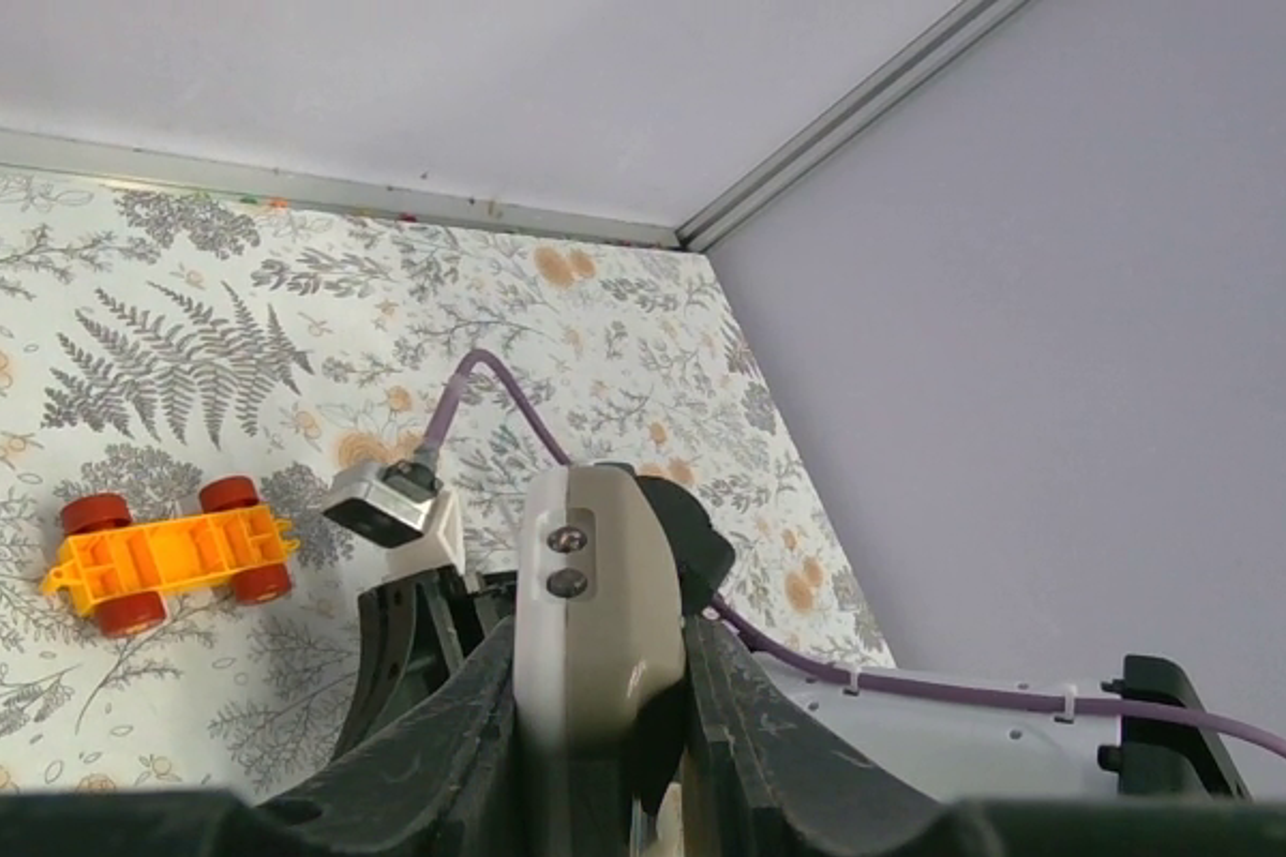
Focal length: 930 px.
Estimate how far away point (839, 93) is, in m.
0.842
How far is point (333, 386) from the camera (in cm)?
56.1
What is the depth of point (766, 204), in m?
0.940
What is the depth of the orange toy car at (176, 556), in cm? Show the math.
Physical span: about 11.4 cm
Edges: (48, 573), (295, 542)
Apparent span = sqrt((295 - 48)^2 + (573 - 542)^2) = 249 px
Depth = focal length * physical span / apparent span = 930 * 11.4 / 249 = 42.6 cm
